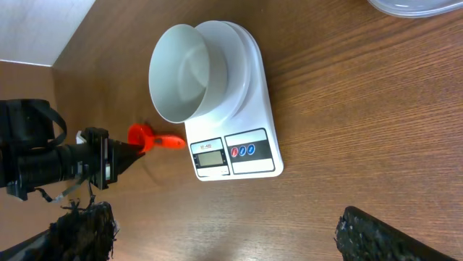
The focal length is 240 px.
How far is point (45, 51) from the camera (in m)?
0.809
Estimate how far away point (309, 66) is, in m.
0.272
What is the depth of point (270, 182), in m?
0.312
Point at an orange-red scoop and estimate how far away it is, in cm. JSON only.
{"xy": [142, 137], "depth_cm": 46.5}
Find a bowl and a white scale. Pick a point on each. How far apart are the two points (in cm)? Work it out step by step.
Bowl: pixel (187, 80), depth ≈ 34.4 cm
White scale: pixel (230, 134), depth ≈ 32.3 cm
Difference in the image plane ≈ 10.1 cm
Depth difference = 34.4 - 32.3 = 2.1 cm
Total distance = √(difference in the image plane² + depth difference²) = √(10.1² + 2.1²) = 10.3 cm
